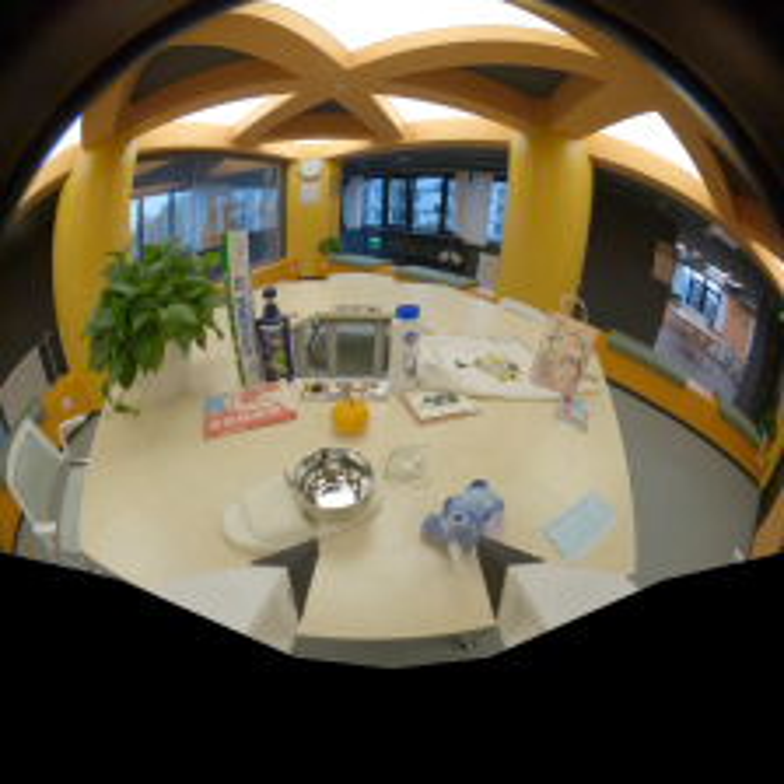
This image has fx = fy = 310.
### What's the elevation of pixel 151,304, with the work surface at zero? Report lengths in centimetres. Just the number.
27.7

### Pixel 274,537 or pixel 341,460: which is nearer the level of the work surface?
pixel 274,537

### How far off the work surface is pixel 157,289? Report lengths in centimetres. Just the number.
30.1

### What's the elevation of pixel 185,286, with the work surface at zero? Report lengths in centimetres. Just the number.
28.8

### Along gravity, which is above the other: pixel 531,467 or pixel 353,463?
pixel 353,463

